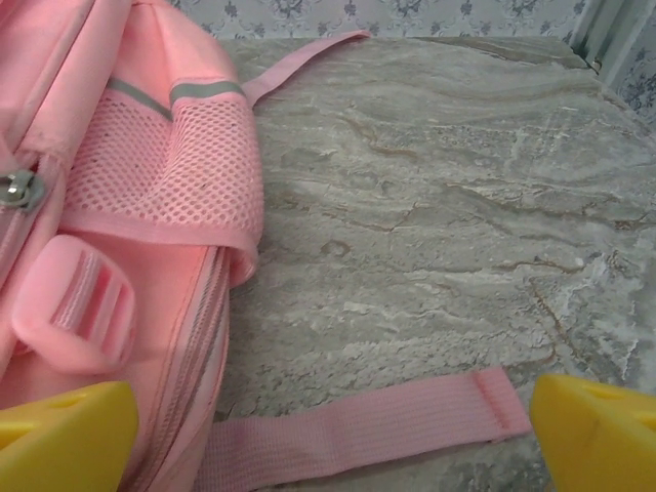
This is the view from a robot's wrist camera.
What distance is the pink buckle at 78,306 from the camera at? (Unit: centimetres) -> Roughly 10.6 cm.
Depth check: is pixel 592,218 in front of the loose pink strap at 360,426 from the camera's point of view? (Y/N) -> N.
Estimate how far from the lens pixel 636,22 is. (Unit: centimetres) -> Roughly 36.8 cm.
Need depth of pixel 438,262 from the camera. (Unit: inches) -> Roughly 7.9 in.
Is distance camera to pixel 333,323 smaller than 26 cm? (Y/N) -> Y.
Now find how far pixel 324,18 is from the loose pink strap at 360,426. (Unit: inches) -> Roughly 15.1 in.
